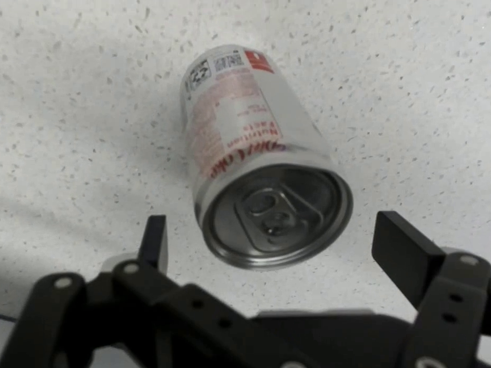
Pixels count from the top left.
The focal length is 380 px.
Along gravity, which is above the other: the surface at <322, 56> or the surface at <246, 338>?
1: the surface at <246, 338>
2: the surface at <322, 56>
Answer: 1
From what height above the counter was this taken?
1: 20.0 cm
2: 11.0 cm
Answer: 1
